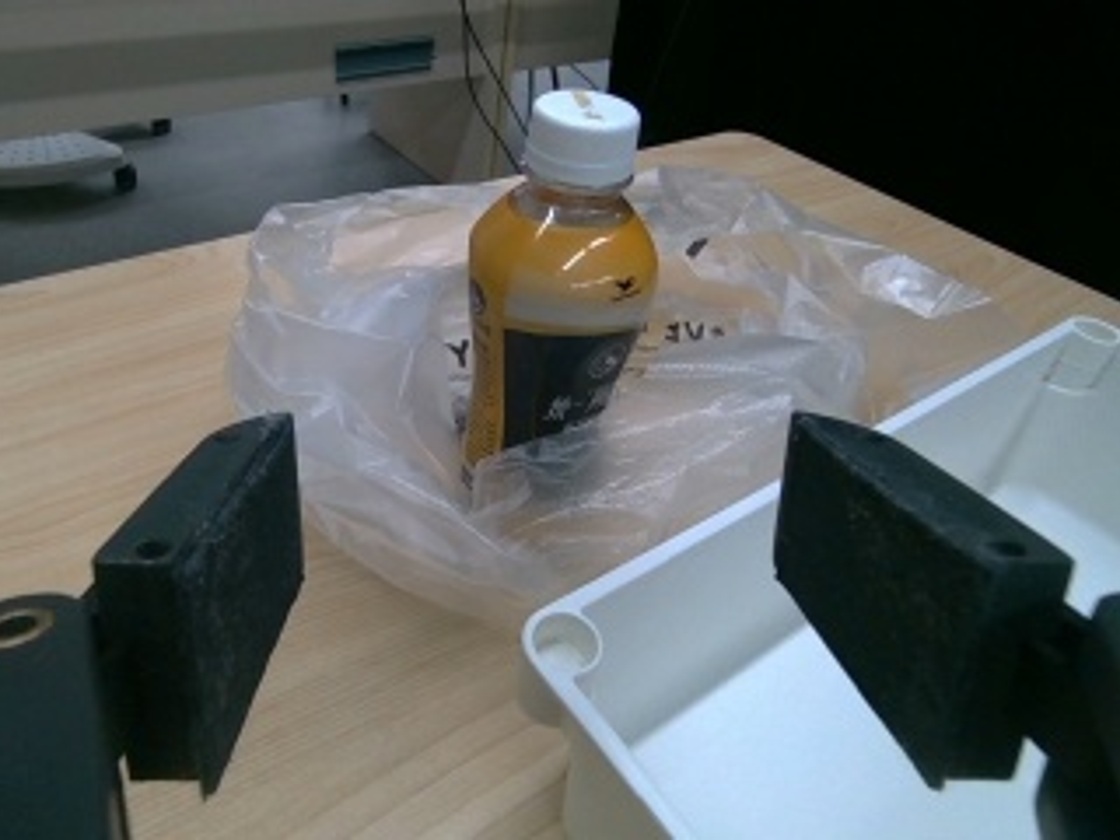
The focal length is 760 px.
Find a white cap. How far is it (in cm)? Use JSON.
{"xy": [582, 124], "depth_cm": 19.5}
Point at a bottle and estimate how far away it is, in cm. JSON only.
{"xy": [561, 253], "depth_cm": 21.1}
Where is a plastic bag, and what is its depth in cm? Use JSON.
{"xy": [792, 306], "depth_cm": 36.9}
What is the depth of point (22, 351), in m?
0.373
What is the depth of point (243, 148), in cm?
200.6
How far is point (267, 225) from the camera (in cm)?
28.4
